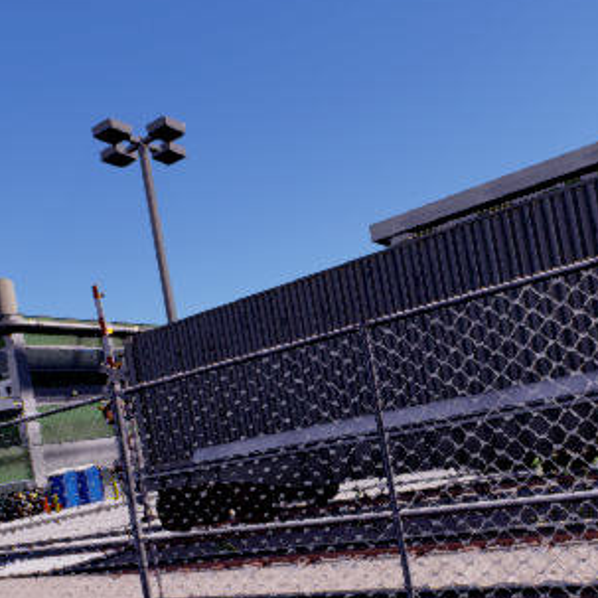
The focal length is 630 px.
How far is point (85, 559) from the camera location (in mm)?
12267

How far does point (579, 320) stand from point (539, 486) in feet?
12.2

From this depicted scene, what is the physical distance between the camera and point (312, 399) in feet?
33.3

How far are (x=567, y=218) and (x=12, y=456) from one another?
47828 millimetres

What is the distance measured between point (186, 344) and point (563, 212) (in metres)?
6.92

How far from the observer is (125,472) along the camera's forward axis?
14.5 feet

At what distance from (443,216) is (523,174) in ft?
12.0

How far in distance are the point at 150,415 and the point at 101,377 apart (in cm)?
4552

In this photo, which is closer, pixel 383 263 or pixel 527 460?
pixel 383 263

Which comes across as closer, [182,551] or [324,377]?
[324,377]

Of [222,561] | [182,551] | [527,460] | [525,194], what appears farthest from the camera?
[525,194]

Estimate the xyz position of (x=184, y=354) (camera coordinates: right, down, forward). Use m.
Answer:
(-2.04, 1.12, 11.97)

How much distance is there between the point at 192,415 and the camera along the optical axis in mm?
11741

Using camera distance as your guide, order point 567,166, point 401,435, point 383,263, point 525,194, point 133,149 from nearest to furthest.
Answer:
point 401,435, point 383,263, point 133,149, point 567,166, point 525,194

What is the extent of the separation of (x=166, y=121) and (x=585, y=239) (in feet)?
38.4

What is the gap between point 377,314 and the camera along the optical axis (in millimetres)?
9593

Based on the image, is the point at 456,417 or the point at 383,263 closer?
the point at 456,417

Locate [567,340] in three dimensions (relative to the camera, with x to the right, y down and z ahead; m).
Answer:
(3.50, 0.56, 7.87)

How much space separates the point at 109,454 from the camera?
176 ft

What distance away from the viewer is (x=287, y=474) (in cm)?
1022

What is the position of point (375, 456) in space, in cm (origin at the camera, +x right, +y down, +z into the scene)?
(118, 242, 923)

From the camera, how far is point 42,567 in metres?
12.3

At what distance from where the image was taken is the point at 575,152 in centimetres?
2435
